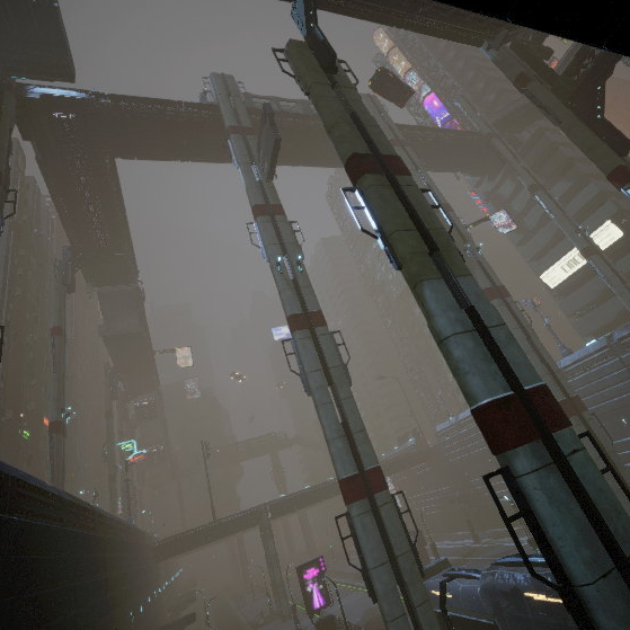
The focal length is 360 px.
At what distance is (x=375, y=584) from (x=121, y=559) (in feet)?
58.4

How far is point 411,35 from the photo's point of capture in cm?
6325

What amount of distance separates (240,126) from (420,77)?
44973mm

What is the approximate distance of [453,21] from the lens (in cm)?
1921

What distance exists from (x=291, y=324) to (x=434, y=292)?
1183 centimetres

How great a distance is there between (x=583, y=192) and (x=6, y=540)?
54484 mm

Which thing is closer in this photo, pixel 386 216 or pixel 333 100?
pixel 386 216

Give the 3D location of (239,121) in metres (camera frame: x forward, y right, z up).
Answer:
(29.37, -6.09, 15.81)

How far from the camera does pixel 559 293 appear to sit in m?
45.8

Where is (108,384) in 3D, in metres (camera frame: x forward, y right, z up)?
(56.10, -31.20, -10.56)

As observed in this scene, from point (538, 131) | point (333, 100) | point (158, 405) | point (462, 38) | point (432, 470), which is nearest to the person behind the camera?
point (333, 100)

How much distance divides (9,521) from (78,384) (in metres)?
70.1

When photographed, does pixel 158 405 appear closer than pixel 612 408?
No

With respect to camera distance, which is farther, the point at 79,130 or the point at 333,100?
the point at 79,130

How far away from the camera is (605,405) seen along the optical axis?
31.5m

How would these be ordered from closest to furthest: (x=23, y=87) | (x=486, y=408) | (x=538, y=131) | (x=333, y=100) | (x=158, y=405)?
(x=486, y=408) → (x=333, y=100) → (x=23, y=87) → (x=538, y=131) → (x=158, y=405)

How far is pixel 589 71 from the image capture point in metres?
19.3

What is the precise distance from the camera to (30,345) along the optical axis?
141 ft

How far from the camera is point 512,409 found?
825 cm

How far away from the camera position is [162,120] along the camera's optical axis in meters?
30.9

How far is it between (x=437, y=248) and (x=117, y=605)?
25.9 meters

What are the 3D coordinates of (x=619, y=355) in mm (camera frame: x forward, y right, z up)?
(30400, 26420, -3496)

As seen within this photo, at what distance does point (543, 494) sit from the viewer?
7.36 meters
